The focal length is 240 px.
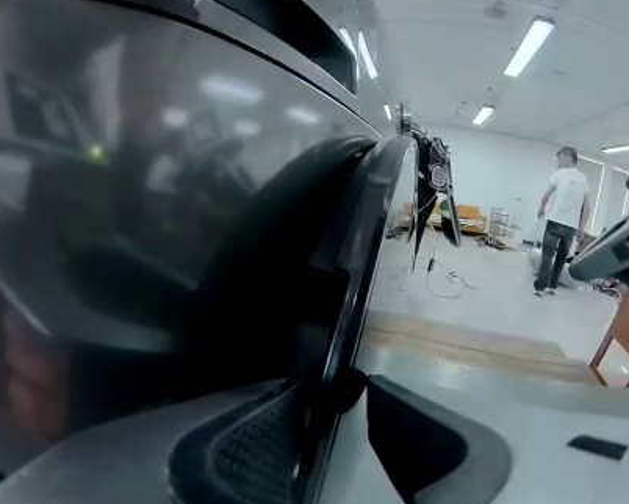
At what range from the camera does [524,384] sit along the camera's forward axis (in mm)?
658

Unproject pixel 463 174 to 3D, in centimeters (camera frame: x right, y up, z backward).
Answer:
(356.0, 191.9, -491.8)

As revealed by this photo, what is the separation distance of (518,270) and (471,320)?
220.9 cm

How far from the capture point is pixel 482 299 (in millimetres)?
1923

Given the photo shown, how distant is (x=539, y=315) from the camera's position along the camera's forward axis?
1.60 meters

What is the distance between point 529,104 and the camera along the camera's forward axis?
2769 mm

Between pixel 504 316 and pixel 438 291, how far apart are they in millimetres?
658

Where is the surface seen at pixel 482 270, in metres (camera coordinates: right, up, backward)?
(2.305, -0.228, -2.773)

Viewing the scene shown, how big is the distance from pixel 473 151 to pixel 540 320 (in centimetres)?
470.6

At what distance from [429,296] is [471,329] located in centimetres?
68.6

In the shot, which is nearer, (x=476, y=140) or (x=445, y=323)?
(x=445, y=323)

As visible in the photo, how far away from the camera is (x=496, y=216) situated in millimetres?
4641

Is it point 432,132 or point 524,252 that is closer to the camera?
point 524,252

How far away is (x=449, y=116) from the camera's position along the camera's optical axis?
4509mm

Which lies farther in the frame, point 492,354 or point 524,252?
point 524,252

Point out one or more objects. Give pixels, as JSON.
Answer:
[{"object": "tinted glass", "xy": [115, 208]}]

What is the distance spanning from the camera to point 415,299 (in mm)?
1937

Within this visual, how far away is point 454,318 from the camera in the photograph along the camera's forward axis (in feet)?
5.33
